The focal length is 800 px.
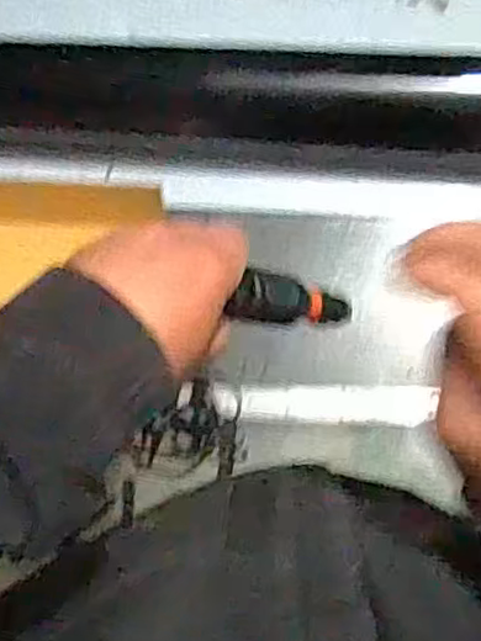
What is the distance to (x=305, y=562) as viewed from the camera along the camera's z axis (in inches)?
14.12

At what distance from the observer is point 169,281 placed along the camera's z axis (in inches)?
13.94

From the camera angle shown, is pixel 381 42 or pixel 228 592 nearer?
pixel 228 592

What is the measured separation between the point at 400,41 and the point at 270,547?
65.5 centimetres

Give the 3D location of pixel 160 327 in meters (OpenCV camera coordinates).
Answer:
(-0.034, 0.003, 0.341)

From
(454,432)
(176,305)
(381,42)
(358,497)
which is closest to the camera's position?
(454,432)

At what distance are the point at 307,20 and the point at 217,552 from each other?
670mm

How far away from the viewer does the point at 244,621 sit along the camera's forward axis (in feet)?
1.05

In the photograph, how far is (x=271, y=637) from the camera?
1.020 ft

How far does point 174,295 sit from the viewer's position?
351mm

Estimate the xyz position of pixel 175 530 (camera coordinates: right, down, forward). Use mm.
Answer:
(-31, 102, 393)

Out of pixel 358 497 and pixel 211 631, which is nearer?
pixel 211 631

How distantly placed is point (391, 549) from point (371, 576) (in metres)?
0.03

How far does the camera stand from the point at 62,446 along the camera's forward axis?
323 millimetres

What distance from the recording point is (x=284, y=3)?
0.87 meters

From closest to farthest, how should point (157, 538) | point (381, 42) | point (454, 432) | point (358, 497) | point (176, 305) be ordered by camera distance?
point (454, 432) → point (176, 305) → point (157, 538) → point (358, 497) → point (381, 42)

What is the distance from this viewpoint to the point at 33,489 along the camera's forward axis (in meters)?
0.32

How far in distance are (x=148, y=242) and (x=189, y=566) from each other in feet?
0.48

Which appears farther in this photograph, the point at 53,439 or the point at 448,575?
the point at 448,575

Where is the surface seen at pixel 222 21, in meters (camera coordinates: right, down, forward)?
(-0.020, -0.336, 0.885)

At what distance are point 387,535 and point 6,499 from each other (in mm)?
176

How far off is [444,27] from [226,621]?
719mm

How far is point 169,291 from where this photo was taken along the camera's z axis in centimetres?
35.1
